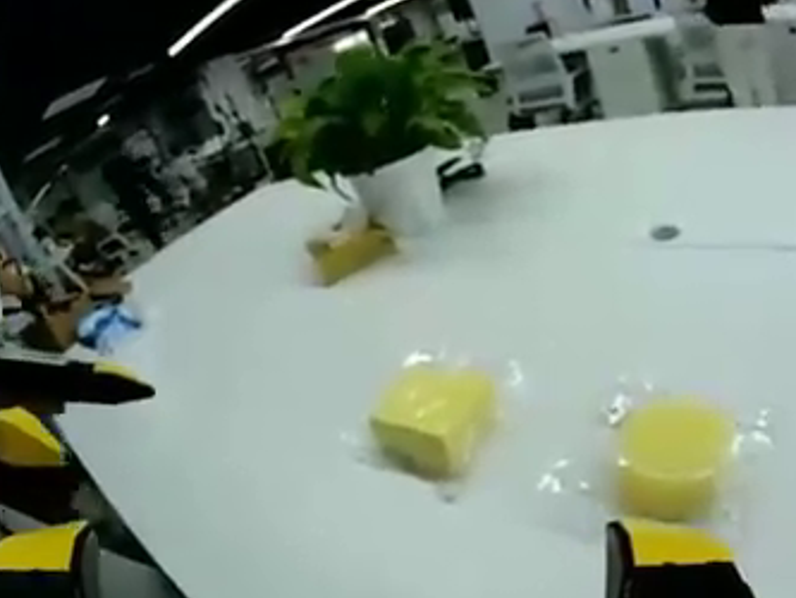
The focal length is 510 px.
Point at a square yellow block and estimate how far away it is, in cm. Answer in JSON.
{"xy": [433, 415], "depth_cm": 38.2}
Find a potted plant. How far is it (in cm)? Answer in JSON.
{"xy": [371, 127], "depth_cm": 69.3}
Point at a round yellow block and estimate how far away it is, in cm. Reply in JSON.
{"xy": [672, 438], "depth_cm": 25.9}
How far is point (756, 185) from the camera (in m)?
0.512
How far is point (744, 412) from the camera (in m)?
0.279
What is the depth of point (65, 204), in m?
4.707
